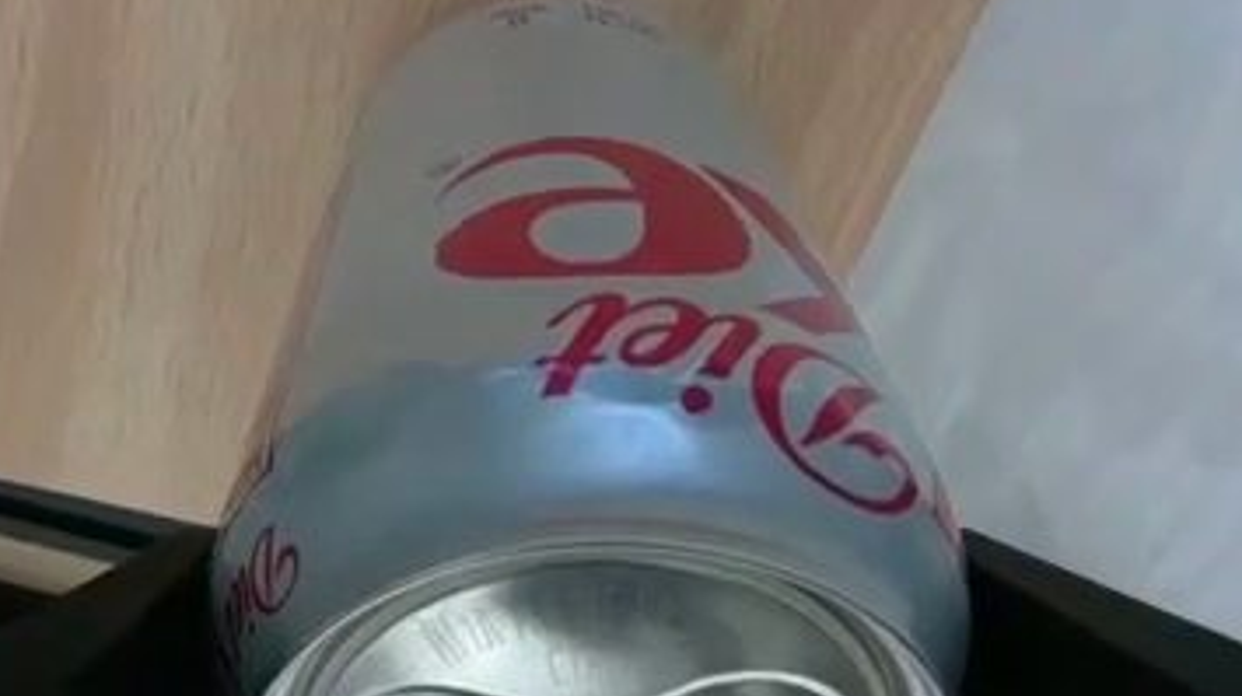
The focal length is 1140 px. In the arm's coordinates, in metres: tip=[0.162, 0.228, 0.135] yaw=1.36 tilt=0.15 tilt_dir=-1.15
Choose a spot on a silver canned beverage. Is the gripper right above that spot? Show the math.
Silver canned beverage: pixel (589, 596)
Spot straight below the gripper: (576, 582)
Error right in the picture ≈ 0.002 m
Error up in the picture ≈ 0.017 m
Picture right, in the arm's axes = (cos(yaw), sin(yaw)) = (cos(1.36), sin(1.36)) = (0.209, 0.978)
Picture up, in the arm's axes = (-sin(yaw), cos(yaw)) = (-0.978, 0.209)
Move = error right × picture right + error up × picture up = 0.002 × (0.209, 0.978) + 0.017 × (-0.978, 0.209) = (-0.016, 0.006) m
Target = tip + move = (0.162, 0.228) + (-0.016, 0.006) = (0.146, 0.234) m
Length of the move = √((-0.016)² + 0.006²) = 0.017 m
Lined up (within 0.02 m)? 0.017 < 0.02, so yes
